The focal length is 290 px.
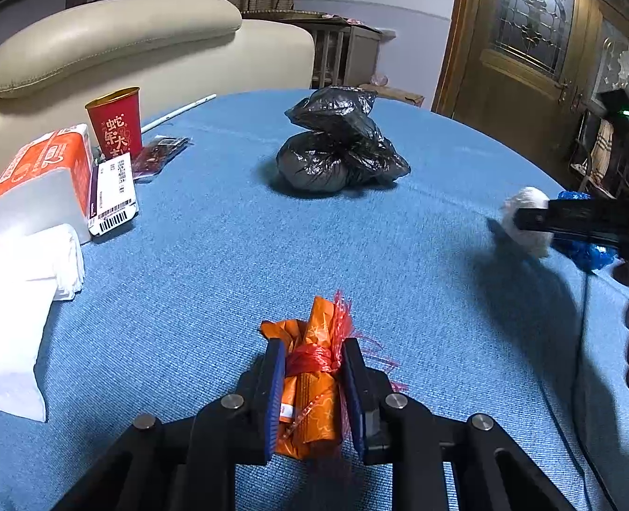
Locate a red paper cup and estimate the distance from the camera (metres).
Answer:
(116, 123), 0.239 metres

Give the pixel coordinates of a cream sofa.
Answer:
(114, 47)

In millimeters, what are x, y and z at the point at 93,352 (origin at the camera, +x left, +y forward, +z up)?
(125, 120, -53)

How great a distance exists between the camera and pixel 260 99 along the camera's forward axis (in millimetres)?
485

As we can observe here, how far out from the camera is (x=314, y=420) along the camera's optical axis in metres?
0.092

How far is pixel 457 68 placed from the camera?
1792 millimetres

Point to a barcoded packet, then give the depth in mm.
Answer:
(114, 196), 196 mm

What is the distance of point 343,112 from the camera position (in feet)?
0.680

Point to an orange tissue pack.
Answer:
[40,181]

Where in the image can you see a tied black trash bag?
[337,149]

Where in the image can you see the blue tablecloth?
(225, 252)

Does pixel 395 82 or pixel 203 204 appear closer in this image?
pixel 203 204

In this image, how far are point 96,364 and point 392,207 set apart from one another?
0.810ft

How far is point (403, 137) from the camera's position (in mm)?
389

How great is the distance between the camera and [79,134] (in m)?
0.183

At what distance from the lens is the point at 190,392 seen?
0.381 feet

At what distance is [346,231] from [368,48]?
2.251 m

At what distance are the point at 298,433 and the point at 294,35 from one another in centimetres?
90.1

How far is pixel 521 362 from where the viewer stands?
140 mm

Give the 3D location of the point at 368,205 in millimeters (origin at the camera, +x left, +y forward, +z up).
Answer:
(-46, 240, 42)

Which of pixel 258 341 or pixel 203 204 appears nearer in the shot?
pixel 258 341

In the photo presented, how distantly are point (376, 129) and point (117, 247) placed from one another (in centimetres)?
22.2
